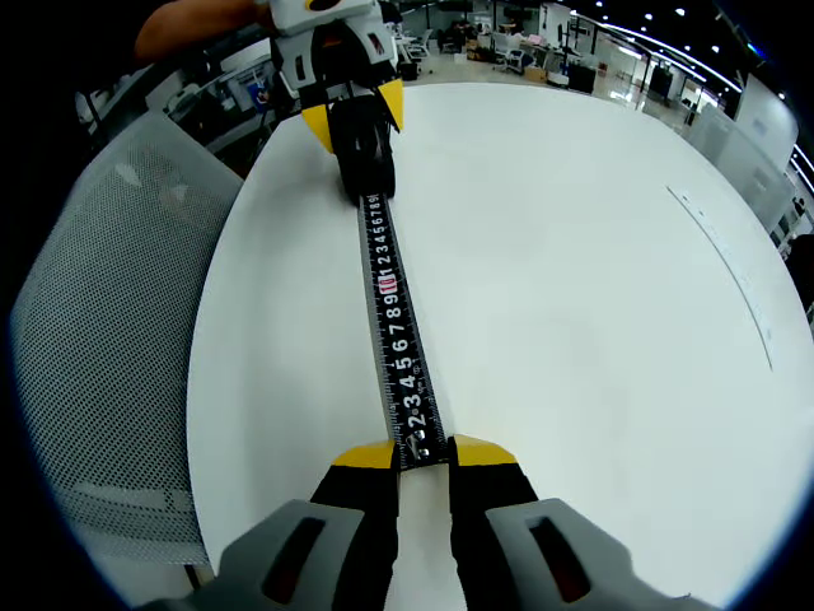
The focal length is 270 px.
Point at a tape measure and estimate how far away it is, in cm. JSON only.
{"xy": [408, 397], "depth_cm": 13.1}
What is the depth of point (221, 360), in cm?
15.8
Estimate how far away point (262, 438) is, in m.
0.13
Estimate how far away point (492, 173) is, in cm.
23.3
